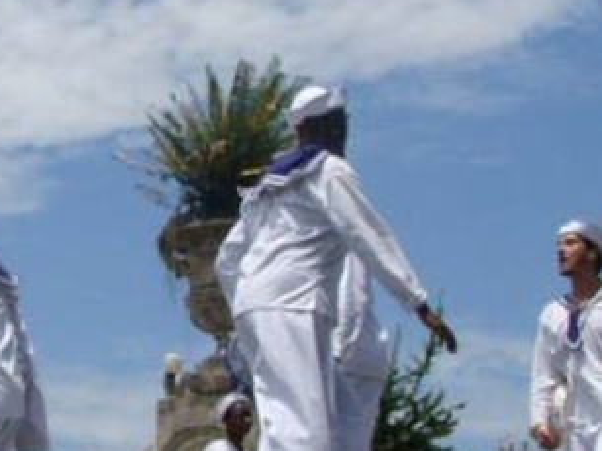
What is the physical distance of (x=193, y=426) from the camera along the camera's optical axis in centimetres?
1998

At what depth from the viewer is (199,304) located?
22.0 metres

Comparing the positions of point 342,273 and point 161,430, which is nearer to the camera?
point 342,273

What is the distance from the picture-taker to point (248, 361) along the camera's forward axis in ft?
22.1

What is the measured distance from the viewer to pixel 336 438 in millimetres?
6419

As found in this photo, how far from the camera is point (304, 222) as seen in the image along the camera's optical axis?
6.66 metres

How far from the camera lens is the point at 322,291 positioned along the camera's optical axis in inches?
258

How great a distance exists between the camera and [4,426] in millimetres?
7488

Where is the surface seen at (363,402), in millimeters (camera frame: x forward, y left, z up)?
(6894, -242, -695)

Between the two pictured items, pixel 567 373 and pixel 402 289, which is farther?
pixel 567 373

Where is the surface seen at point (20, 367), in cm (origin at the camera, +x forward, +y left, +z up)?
(781, 127, -64)

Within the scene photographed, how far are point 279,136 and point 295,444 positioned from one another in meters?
18.3

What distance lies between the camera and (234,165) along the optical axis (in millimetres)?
23741

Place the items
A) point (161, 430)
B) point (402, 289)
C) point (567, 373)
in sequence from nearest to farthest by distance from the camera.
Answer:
point (402, 289), point (567, 373), point (161, 430)

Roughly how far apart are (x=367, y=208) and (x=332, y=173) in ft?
0.79

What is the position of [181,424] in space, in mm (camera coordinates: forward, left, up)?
(20108, 1375, -2301)

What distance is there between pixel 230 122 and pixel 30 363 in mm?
16377

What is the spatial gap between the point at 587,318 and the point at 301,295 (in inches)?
98.5

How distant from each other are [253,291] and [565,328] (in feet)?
8.48

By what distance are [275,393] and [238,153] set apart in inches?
691

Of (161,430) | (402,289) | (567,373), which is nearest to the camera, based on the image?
(402,289)

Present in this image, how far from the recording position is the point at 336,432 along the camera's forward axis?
6440 mm
